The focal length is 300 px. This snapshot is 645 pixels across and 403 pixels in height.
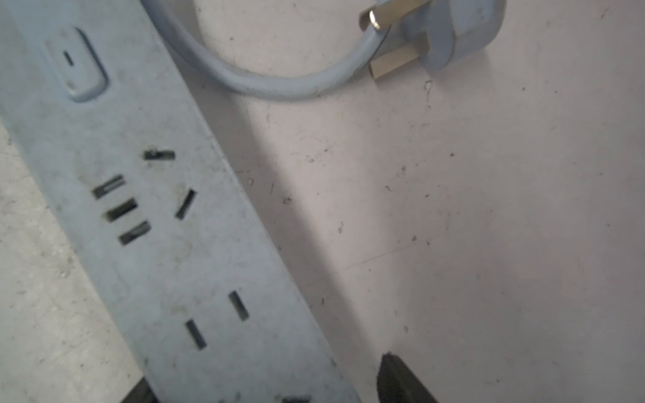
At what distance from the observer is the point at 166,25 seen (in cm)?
8.9

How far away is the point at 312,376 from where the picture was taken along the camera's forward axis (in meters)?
0.077

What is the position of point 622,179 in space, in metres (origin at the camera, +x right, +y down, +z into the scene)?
(0.124, -0.009, 0.150)

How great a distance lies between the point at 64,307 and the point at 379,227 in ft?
0.366

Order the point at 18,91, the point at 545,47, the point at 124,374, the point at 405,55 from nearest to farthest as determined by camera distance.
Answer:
the point at 18,91 < the point at 124,374 < the point at 405,55 < the point at 545,47

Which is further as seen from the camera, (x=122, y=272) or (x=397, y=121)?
(x=397, y=121)

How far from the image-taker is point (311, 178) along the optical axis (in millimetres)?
112

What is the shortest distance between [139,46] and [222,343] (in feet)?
0.234

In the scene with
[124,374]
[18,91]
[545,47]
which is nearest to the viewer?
[18,91]

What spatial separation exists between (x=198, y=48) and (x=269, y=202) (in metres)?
0.053

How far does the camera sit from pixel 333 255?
11.3cm

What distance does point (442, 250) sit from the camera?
126mm

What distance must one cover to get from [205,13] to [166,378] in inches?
4.20

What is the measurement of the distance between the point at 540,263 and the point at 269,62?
0.130 metres

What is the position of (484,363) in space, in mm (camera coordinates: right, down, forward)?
(61, 59, 129)

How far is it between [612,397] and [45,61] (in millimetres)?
226

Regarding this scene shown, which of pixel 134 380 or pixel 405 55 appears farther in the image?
pixel 405 55

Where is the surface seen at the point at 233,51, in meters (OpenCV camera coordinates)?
(-0.032, -0.049, 0.104)

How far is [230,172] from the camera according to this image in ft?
0.243

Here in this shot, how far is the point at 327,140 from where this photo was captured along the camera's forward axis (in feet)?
0.373

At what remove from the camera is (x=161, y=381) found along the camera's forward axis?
68mm

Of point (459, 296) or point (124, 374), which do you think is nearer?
point (124, 374)

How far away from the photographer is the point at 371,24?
10.9cm
